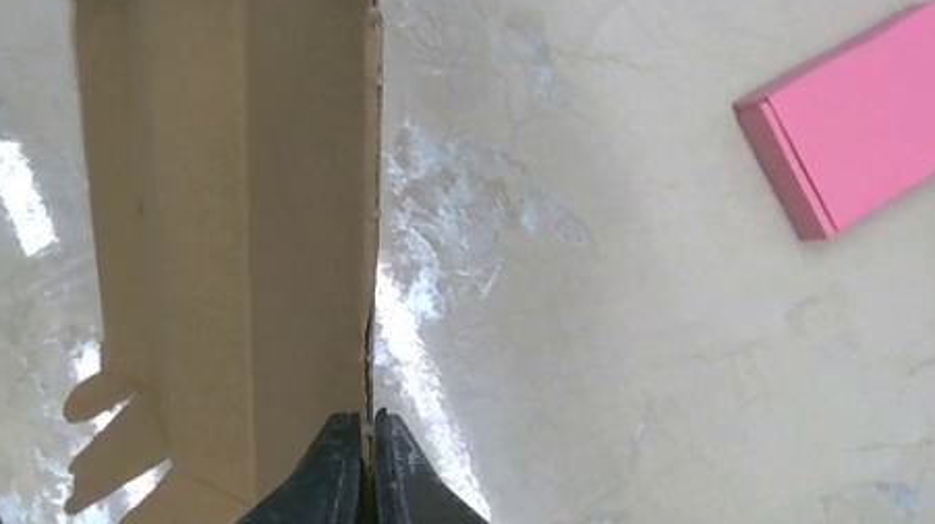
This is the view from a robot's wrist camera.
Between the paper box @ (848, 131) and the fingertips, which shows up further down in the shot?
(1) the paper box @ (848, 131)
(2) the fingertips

(2)

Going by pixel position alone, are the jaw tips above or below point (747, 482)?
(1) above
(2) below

(1)

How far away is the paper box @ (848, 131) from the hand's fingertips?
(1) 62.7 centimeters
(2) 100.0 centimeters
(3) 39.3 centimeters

(3)

